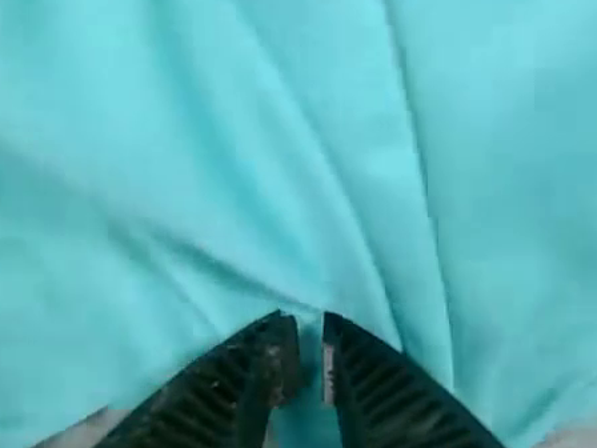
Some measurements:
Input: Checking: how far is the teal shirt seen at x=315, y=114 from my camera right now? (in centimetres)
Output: The scene depth at the teal shirt seen at x=315, y=114 is 11.5 centimetres.
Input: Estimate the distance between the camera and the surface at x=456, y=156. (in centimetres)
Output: The z-distance from the camera to the surface at x=456, y=156 is 12.0 centimetres.
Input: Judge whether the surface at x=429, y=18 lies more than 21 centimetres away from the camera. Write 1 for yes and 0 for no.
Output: 0
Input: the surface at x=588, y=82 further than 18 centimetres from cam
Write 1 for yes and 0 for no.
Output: 0
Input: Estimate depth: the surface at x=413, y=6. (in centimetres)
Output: The surface at x=413, y=6 is at a depth of 11.0 centimetres.
